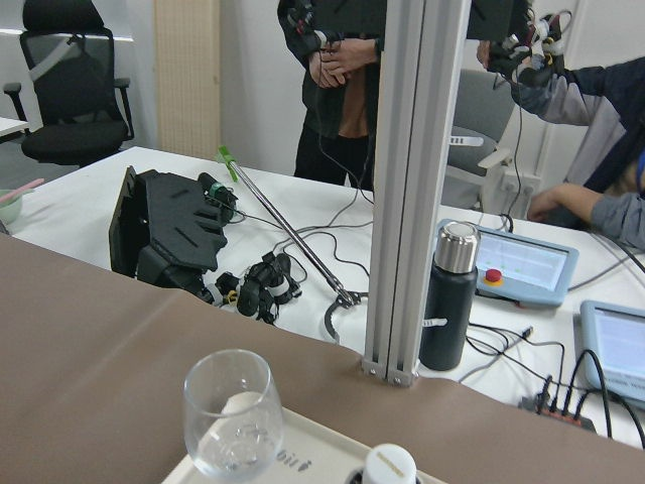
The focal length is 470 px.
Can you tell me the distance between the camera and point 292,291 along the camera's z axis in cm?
87.6

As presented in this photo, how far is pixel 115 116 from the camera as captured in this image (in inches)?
113.23

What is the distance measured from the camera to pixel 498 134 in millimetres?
2108

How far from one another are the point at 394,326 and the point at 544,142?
202.7 cm

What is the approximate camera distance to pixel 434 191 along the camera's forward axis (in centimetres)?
43.8

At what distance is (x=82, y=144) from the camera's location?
8.292 ft

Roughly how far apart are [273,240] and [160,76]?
1.891 meters

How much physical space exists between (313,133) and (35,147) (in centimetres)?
178.6

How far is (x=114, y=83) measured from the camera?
2803 millimetres

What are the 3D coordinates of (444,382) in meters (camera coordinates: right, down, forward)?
(0.151, 0.178, 0.582)

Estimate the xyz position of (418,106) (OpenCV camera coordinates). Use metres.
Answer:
(0.083, -0.118, 0.409)

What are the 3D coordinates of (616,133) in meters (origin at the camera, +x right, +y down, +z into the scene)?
(0.745, -0.273, 1.184)

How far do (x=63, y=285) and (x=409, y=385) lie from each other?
0.576 meters

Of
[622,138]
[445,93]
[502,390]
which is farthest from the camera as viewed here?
[622,138]

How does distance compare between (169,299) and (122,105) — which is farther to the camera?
(122,105)

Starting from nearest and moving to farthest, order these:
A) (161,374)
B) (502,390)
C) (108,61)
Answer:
(161,374) < (502,390) < (108,61)

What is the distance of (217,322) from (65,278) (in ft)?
0.978

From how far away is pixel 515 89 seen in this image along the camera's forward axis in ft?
3.882

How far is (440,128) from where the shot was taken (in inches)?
16.12

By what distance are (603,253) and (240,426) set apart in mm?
1006

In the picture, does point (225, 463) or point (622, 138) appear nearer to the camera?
point (225, 463)

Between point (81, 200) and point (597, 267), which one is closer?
point (597, 267)

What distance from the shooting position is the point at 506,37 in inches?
34.51
